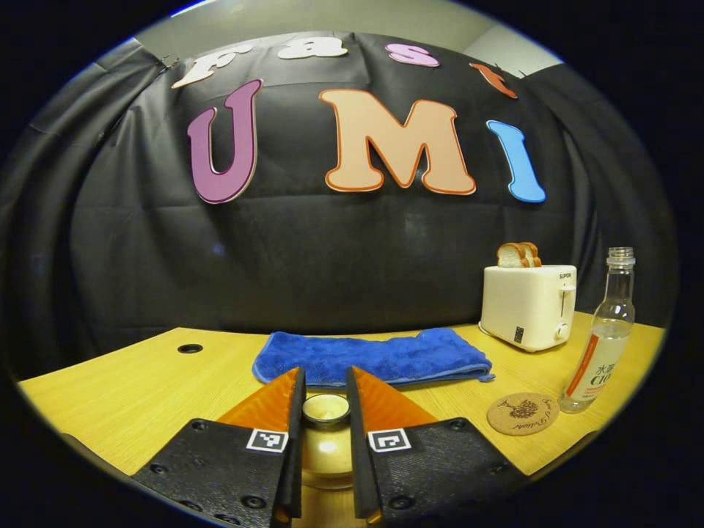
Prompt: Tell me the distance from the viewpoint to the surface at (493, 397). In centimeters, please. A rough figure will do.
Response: About 20 cm

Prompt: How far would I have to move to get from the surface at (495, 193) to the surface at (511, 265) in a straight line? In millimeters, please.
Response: About 210 mm

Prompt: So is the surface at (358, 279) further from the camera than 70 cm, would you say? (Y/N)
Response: N

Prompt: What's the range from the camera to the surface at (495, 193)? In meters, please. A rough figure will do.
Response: About 0.46 m

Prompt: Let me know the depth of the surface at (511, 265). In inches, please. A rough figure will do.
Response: About 14 in

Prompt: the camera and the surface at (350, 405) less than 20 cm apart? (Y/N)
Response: Y

